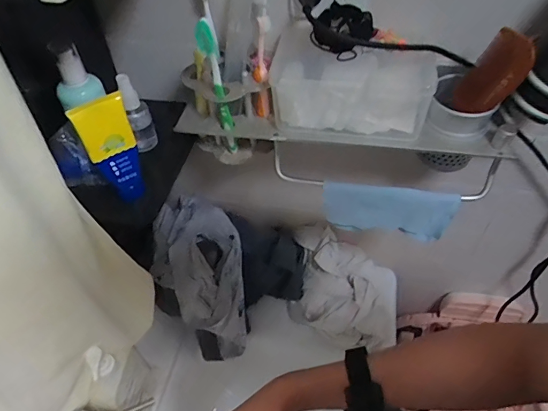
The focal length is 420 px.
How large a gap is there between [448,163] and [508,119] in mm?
80

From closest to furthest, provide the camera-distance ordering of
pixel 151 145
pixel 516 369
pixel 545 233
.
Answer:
pixel 516 369, pixel 151 145, pixel 545 233

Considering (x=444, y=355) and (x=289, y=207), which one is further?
(x=289, y=207)

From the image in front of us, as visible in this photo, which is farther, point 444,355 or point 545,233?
point 545,233

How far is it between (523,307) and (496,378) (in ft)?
1.605

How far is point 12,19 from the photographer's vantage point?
0.415 meters

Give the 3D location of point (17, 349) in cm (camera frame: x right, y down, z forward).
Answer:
(-24.6, 13.8, 39.9)

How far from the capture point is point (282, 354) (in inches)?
29.29

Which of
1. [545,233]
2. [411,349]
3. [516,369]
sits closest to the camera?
[516,369]

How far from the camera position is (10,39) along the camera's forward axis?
1.396ft

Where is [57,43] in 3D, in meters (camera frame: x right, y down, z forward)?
(-0.230, -0.172, 0.441)

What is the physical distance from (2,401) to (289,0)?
513mm

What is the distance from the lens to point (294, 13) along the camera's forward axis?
0.486 m

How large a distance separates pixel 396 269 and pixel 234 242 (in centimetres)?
32.1

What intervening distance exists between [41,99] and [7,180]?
169 millimetres

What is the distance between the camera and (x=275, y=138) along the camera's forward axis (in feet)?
1.614

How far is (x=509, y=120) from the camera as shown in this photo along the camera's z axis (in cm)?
45.5

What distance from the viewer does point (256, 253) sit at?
29.75 inches

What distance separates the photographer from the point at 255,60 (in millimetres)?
482

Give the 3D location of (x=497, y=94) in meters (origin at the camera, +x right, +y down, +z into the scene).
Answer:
(0.234, -0.116, 0.434)

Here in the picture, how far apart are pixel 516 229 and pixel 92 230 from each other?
624mm

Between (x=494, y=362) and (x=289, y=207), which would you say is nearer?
(x=494, y=362)

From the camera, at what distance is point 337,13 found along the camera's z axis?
1.566 feet
